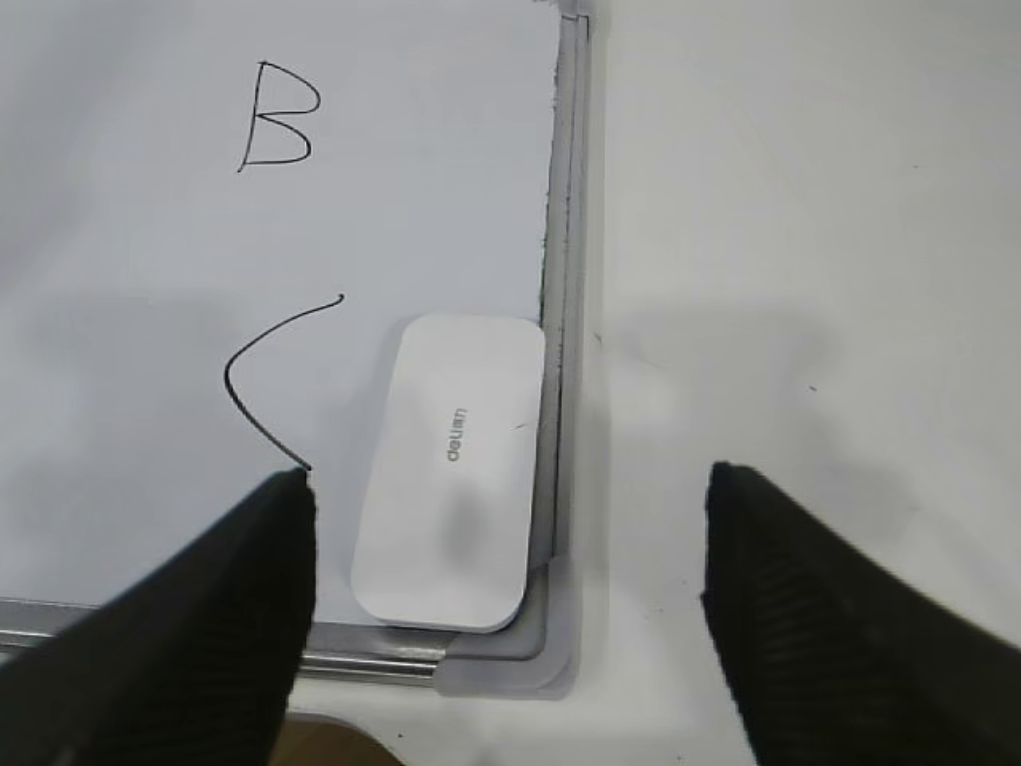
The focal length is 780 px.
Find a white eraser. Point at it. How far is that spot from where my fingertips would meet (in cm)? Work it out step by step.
Where the fingertips would meet: pixel (506, 518), depth ≈ 12.1 cm
White eraser: pixel (452, 469), depth ≈ 28.4 cm
Forward = object depth - fingertip depth = 28.4 - 12.1 = 16.3 cm
Right of the fingertips ≈ -2.1 cm
Down from the fingertips ≈ 1.7 cm
Total distance = √(forward² + right² + down²) = √(16.3² + (-2.1)² + 1.7²) = 16.5 cm
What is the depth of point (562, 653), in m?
0.27
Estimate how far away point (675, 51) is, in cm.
48.6
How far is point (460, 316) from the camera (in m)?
0.34
